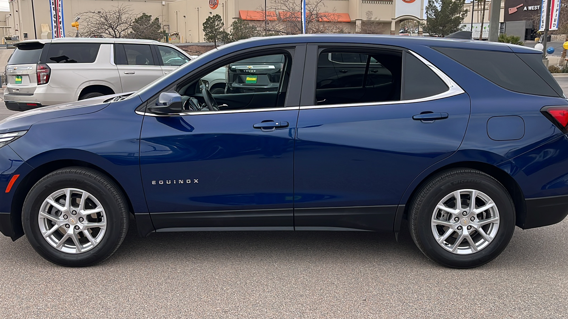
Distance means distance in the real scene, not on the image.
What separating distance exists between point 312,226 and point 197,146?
3.50 feet

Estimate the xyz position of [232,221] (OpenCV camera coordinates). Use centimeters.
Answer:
(-40, 48, 435)

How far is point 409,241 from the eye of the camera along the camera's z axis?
512cm

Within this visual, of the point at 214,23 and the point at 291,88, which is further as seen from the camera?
the point at 214,23

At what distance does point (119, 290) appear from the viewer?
13.2 ft

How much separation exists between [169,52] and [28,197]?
30.8 feet

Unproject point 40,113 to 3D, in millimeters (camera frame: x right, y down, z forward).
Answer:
(-1931, -364, 4486)

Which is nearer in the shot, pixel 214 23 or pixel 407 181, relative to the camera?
pixel 407 181

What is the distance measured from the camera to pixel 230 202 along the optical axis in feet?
14.1

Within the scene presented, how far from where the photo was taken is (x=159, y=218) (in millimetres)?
4357

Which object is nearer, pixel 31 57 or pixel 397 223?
pixel 397 223

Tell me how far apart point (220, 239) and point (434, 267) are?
1.88 m

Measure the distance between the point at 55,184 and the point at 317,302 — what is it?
83.7 inches

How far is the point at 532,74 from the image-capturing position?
4.45 metres

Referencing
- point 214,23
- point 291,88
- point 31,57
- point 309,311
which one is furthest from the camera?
point 214,23

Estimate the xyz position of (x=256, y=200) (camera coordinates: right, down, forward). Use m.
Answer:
(-0.21, 0.31, 4.30)

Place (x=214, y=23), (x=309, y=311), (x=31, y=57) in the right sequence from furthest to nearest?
(x=214, y=23)
(x=31, y=57)
(x=309, y=311)

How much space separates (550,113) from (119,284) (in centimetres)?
344

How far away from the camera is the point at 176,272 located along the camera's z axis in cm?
434

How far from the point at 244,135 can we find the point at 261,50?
2.32 ft

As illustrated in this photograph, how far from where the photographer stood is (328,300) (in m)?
3.86

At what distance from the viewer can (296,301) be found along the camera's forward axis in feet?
12.6

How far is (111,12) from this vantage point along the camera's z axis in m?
79.5
